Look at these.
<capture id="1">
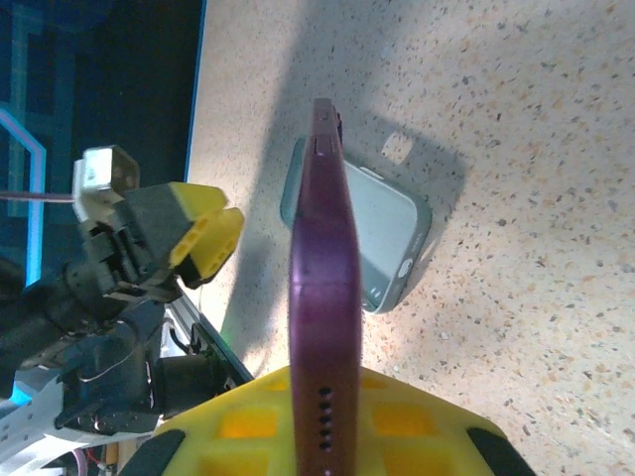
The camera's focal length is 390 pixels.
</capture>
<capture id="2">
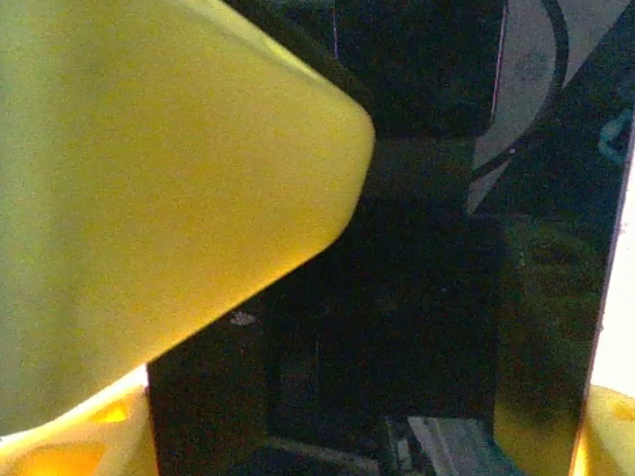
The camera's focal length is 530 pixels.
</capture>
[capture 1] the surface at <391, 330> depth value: 22.6 centimeters
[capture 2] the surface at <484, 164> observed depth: 7.1 centimeters
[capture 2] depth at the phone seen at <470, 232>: 7.4 centimeters
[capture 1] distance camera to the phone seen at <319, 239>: 5.1 centimeters
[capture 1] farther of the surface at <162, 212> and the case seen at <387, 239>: The surface at <162, 212>
